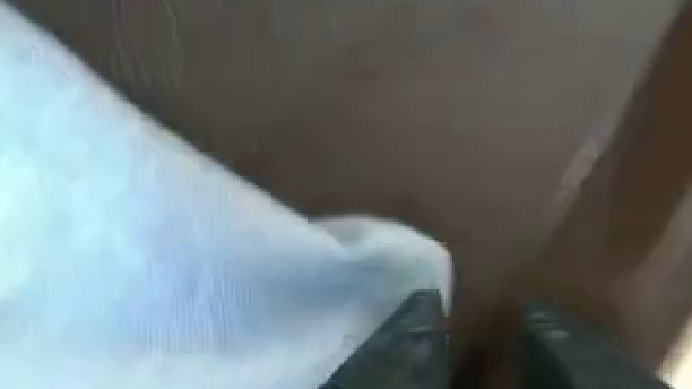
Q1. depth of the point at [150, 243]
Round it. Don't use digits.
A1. thirteen centimetres

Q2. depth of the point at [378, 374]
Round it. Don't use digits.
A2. eight centimetres

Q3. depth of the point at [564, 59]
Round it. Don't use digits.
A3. thirteen centimetres

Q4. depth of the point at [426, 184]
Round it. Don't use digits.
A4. thirteen centimetres

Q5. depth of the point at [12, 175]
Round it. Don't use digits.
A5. thirteen centimetres

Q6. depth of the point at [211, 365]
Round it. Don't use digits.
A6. thirteen centimetres

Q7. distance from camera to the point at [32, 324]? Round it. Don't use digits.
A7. thirteen centimetres

